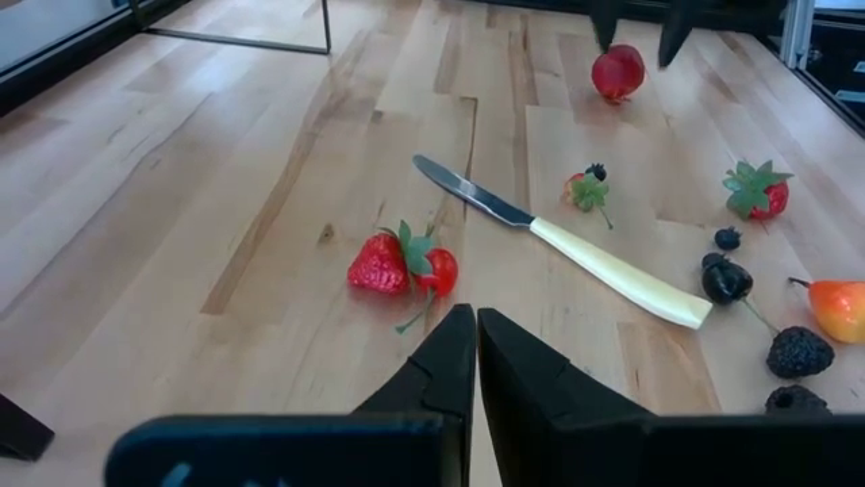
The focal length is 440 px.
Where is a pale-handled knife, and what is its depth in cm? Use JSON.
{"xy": [673, 305], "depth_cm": 23.4}
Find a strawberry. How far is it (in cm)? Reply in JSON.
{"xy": [758, 198], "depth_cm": 29.8}
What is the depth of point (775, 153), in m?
0.375
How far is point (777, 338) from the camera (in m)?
0.225
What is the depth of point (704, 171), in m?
0.349
